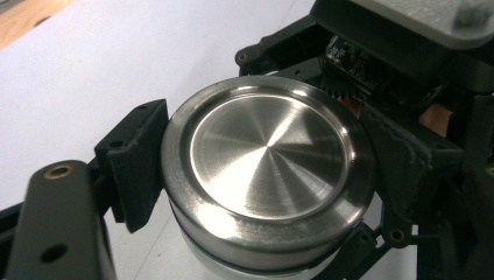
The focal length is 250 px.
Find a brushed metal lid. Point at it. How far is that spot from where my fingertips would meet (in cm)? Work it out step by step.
Where the fingertips would meet: at (258, 129), depth: about 10.8 cm
Brushed metal lid: at (268, 154), depth: about 8.1 cm
Ahead = object depth - fingertip depth = 8.1 - 10.8 = -2.7 cm
Right of the fingertips: about 0.2 cm
Down from the fingertips: about 0.9 cm
Total distance = sqrt(ahead^2 + right^2 + down^2) = sqrt((-2.7)^2 + 0.2^2 + 0.9^2) = 2.9 cm
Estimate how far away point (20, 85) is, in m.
0.28
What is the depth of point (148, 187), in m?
0.08
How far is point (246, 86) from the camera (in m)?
0.10
